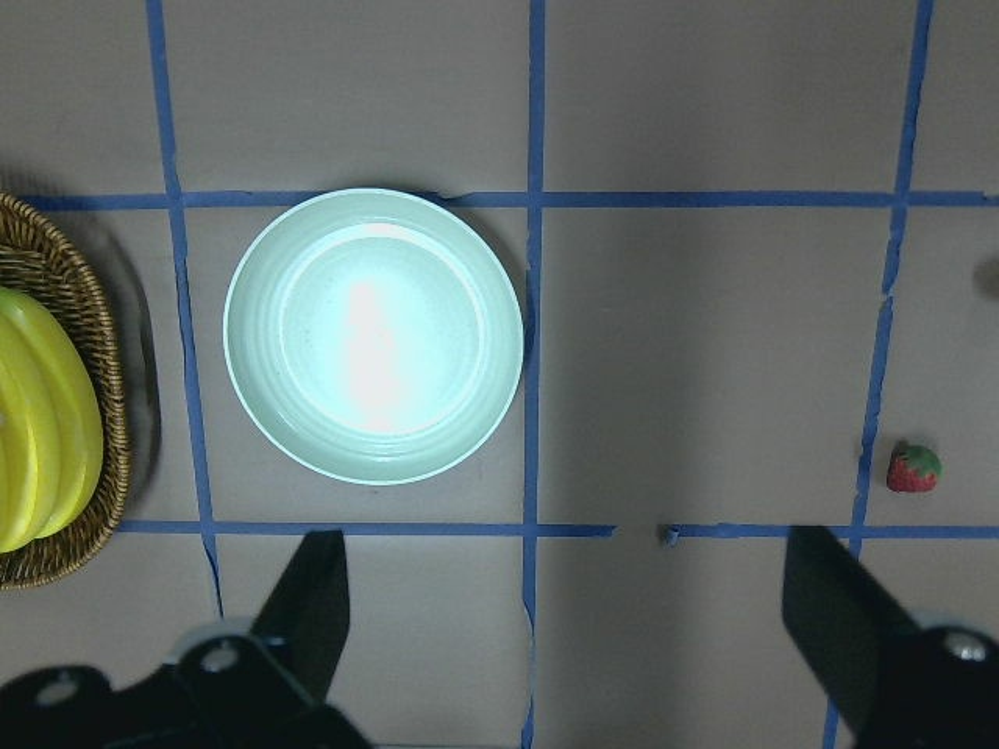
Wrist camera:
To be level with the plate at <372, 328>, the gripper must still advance 336 mm.
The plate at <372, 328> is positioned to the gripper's left.
